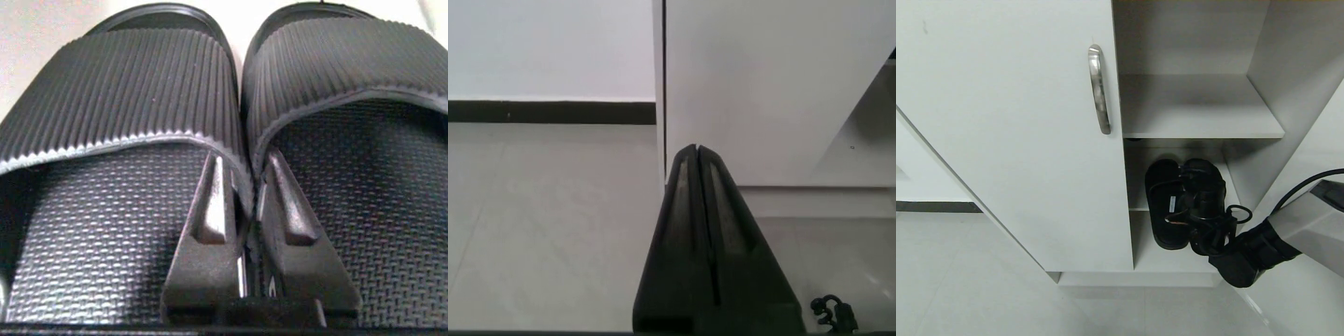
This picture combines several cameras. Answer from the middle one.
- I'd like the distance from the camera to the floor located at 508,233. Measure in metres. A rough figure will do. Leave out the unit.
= 0.54
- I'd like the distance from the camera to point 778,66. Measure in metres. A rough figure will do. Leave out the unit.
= 0.30
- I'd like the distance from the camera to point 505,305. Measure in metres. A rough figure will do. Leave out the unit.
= 0.48
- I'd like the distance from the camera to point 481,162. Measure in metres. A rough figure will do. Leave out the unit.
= 0.62
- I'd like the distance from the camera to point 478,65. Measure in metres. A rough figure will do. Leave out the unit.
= 0.57
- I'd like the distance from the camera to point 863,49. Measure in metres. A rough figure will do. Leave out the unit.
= 0.29
